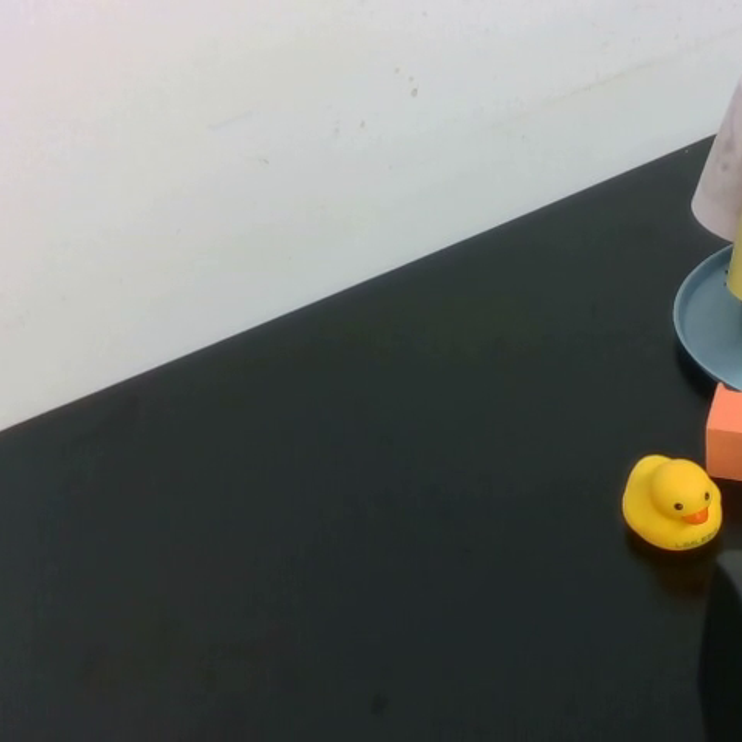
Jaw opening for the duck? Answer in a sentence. I'd put it at 4.5 cm.
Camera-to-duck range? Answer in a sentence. I'd say 44.2 cm.
